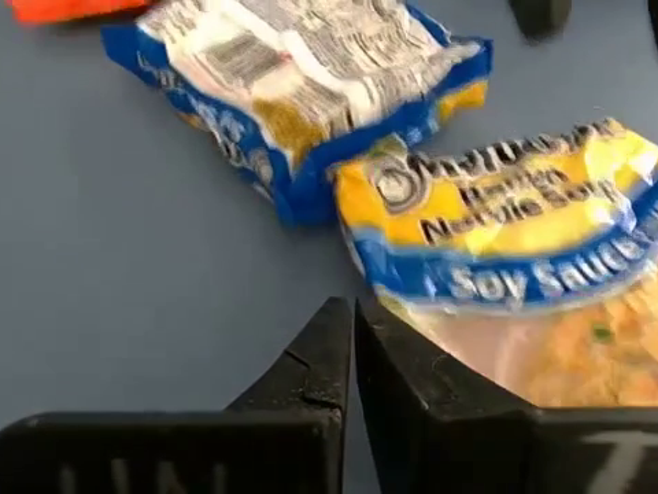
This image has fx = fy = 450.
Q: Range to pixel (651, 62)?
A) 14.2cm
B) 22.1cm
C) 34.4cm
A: B
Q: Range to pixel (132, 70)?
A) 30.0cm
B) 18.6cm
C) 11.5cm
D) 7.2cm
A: B
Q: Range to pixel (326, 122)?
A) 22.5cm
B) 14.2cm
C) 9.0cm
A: B
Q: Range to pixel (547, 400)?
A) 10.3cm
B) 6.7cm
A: A
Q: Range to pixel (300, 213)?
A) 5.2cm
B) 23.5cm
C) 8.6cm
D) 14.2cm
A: D
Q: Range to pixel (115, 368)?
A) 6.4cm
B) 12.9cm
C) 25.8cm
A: B
